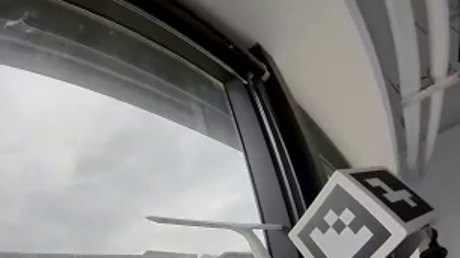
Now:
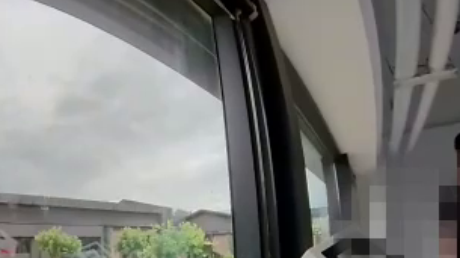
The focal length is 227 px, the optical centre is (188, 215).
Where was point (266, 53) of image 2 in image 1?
[282, 108]
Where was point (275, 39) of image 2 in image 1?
[289, 94]
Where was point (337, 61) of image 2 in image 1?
[345, 94]
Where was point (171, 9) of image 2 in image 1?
[183, 80]
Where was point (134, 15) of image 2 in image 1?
[150, 94]
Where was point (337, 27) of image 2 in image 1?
[342, 63]
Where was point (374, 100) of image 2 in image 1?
[386, 122]
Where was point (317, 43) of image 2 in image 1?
[324, 81]
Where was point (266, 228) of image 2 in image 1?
out of view
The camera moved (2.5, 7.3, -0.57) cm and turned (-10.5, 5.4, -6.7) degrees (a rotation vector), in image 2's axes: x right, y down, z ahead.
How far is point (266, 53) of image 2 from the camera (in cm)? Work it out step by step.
In image 1: (282, 108)
Lens distortion: too large to triangulate
Depth ~ 41.9 cm
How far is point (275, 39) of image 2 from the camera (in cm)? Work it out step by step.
In image 1: (289, 94)
Lens distortion: too large to triangulate
Depth ~ 43.8 cm
